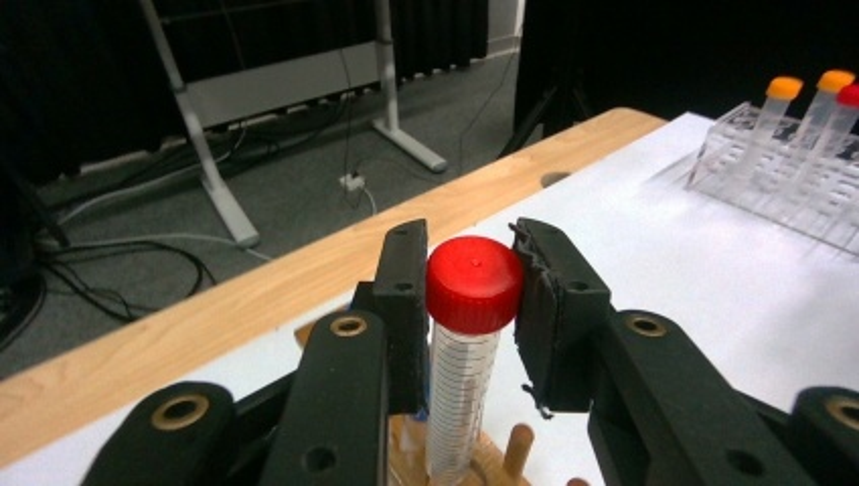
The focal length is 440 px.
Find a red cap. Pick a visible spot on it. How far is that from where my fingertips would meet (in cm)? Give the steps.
Where the fingertips would meet: pixel (466, 273), depth ~ 11.4 cm
Red cap: pixel (473, 266), depth ~ 9.4 cm
Ahead = object depth - fingertip depth = 9.4 - 11.4 = -2.0 cm
Right of the fingertips ~ 0.0 cm
Down from the fingertips ~ -0.3 cm
Straight-line distance = sqrt(ahead**2 + right**2 + down**2) = sqrt((-2.0)**2 + 0.0**2 + (-0.3)**2) = 2.0 cm
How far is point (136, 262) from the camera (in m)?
1.35
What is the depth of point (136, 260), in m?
1.35
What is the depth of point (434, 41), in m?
2.37
